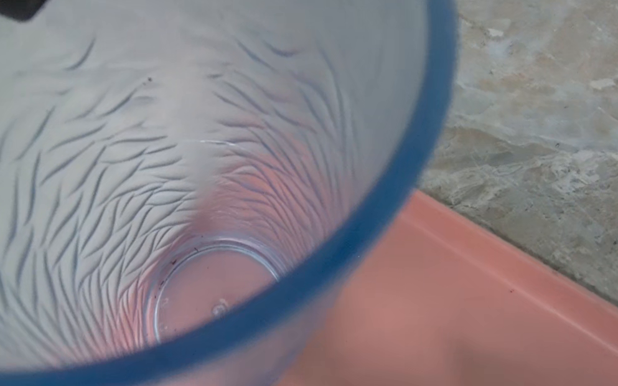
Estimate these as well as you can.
How far back from the lens is the point at (588,291) (millimetres)? Use a full sentence.
Looking through the camera, the point at (588,291) is about 172 millimeters away.
I want the one farther from the camera, the point at (505,106) or the point at (534,355). Use a full sentence.
Of the point at (505,106) and the point at (534,355), the one with the larger depth is the point at (505,106).
How far is the point at (588,291) located from the point at (579,249) (millimetres)? Use a full sentence.
Measured point to point, the point at (588,291) and the point at (579,249) are 27 millimeters apart.
Looking at this photo, would you say the point at (587,273) is nearer to the camera than the point at (609,96)? Write 1 for yes and 0 for no.
1
Work out how far the point at (526,142) is from the camera's viewpoint. Answer in millimetres. Use a full sentence.
The camera is separated from the point at (526,142) by 219 millimeters.
Need depth of the point at (579,249) from the camera. Answer in millimetres. Use a full sentence.
From the viewpoint of this photo, the point at (579,249) is 195 millimeters away.
How far is the point at (505,106) to the point at (587,273) (millimetres)? Use a full sentence.
Going straight from the point at (505,106) to the point at (587,273) covers 81 millimeters.
